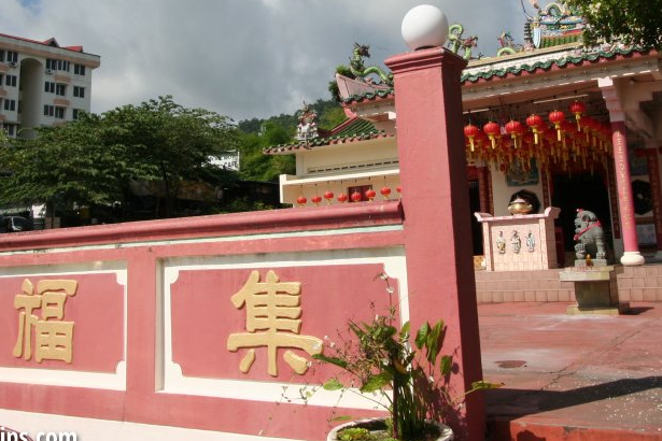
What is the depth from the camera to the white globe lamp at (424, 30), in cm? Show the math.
Edge pixels: (400, 27), (448, 27)
Real size across the view ≈ 27.0 cm
Size in pixels = 448 − 400 = 48 px
Focal length ≈ 720 px
Depth = focal length × real size / size in pixels = 720 × 27.0 / 48 = 405.0 cm
